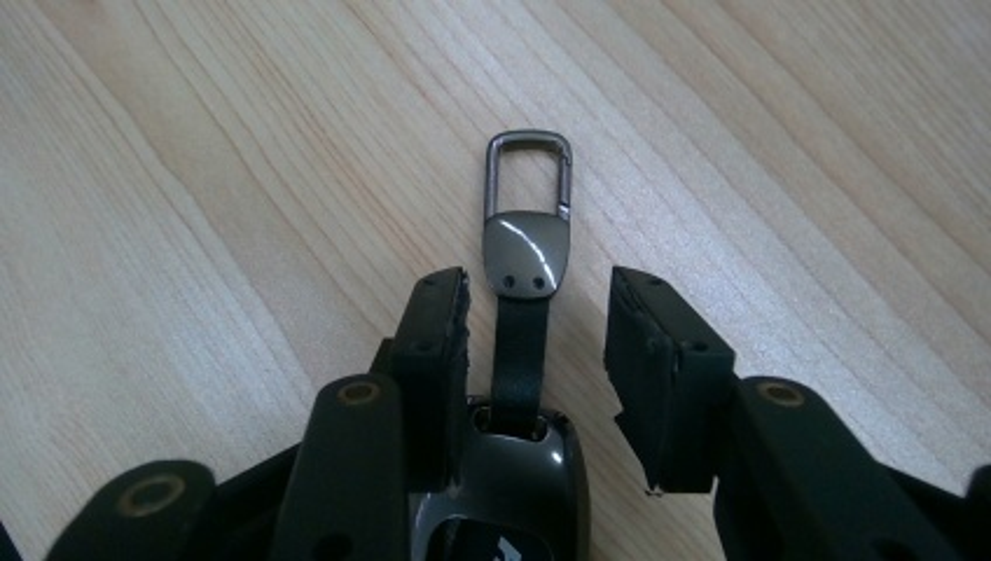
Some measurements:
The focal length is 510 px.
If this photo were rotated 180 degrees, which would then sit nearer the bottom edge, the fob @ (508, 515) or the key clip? the key clip
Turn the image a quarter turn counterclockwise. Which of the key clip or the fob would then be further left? the key clip
